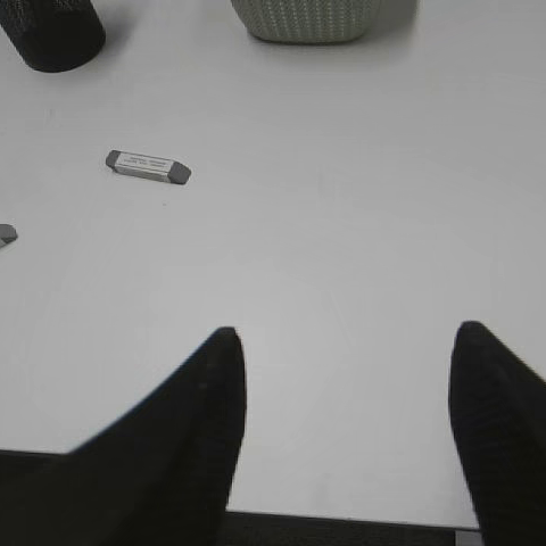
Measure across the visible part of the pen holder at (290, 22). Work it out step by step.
Real size ≈ 11.8 cm
Edge pixels: (242, 21), (373, 21)
Apparent size = 373 - 242 = 131 px
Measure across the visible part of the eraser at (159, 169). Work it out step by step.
Real size ≈ 6.7 cm
Edge pixels: (106, 159), (190, 175)
Apparent size = √((190 - 106)² + (175 - 159)²) = 86 px
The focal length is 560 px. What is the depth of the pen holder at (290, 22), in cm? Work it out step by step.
Depth = focal length × real size / apparent size = 560 × 11.8 / 131 = 50.4 cm
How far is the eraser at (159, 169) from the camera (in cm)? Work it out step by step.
Depth = focal length × real size / apparent size = 560 × 6.7 / 86 = 43.6 cm
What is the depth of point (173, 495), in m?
0.076
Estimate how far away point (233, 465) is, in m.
0.113
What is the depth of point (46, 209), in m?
0.436
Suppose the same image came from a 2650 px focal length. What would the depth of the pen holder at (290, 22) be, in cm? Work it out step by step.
Depth = focal length × real size / apparent size = 2650 × 11.8 / 131 = 238.7 cm
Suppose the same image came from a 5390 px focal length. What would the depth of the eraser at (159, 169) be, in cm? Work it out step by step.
Depth = focal length × real size / apparent size = 5390 × 6.7 / 86 = 419.9 cm
